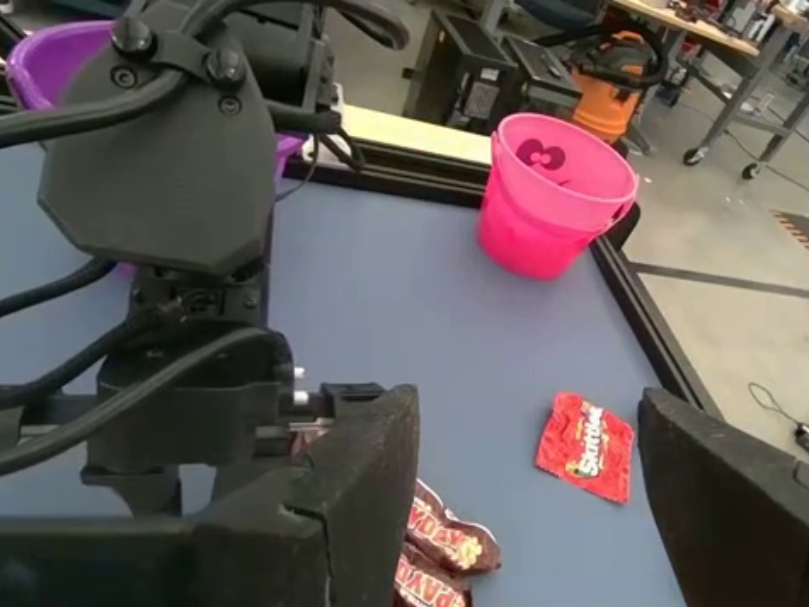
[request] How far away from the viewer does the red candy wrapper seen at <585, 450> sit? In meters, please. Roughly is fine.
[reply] 0.42 m
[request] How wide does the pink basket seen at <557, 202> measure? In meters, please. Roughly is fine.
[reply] 0.13 m
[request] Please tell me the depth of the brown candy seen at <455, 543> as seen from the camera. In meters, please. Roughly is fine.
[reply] 0.32 m
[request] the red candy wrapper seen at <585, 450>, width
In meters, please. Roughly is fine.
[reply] 0.07 m
